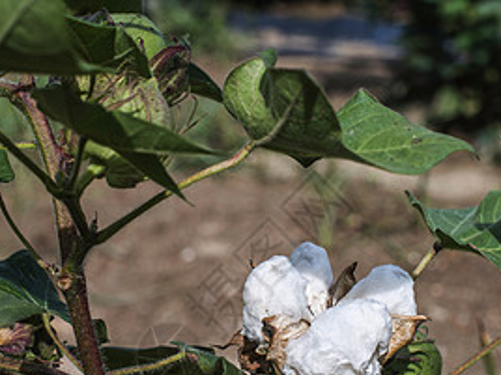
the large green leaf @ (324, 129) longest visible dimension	3.7 inches
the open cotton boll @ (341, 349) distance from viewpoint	20.4 inches
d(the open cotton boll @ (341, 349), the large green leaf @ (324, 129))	3.5 inches
